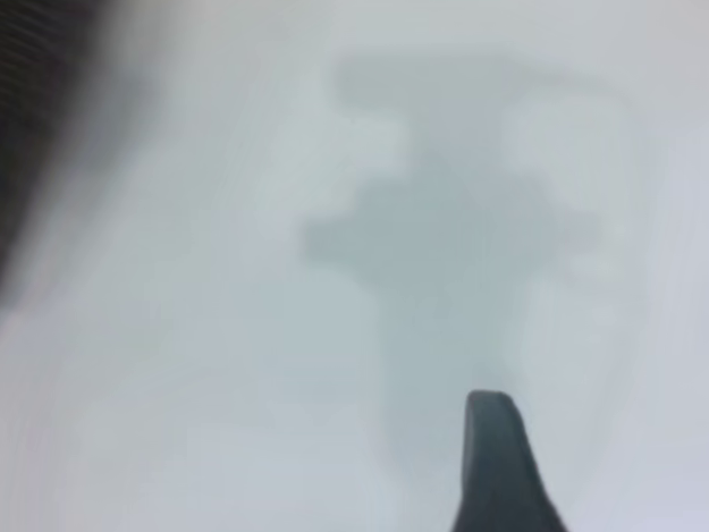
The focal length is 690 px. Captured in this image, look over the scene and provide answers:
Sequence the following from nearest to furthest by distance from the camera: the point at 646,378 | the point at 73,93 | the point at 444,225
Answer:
the point at 73,93 → the point at 444,225 → the point at 646,378

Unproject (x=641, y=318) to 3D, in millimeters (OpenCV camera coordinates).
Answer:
(168, 31, 408)

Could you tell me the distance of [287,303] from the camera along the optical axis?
1.257 ft

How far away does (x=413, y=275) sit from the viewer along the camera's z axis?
0.387 metres

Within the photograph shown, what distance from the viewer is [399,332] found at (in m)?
0.394

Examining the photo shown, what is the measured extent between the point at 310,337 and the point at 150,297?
90 millimetres

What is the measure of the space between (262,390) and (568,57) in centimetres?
24.7

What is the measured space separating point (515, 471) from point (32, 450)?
36.1cm

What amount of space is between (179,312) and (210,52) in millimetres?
138

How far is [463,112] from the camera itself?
1.215 ft

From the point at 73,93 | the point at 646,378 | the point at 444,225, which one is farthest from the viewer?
the point at 646,378

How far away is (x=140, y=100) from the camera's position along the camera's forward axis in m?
0.353

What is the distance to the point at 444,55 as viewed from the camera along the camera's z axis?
1.190ft

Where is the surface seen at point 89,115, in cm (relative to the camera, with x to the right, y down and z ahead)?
(-13.4, -7.6, 35.2)

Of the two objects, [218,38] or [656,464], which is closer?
[218,38]

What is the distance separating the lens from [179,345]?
38.2cm

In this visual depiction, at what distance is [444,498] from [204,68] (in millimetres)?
283

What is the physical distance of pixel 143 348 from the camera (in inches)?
14.97

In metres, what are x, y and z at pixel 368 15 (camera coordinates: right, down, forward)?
(0.007, -0.128, 0.355)

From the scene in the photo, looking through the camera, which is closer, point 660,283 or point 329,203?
point 329,203

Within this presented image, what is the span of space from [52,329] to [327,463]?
0.562 ft

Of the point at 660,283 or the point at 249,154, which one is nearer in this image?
the point at 249,154

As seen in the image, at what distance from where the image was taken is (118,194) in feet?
1.186
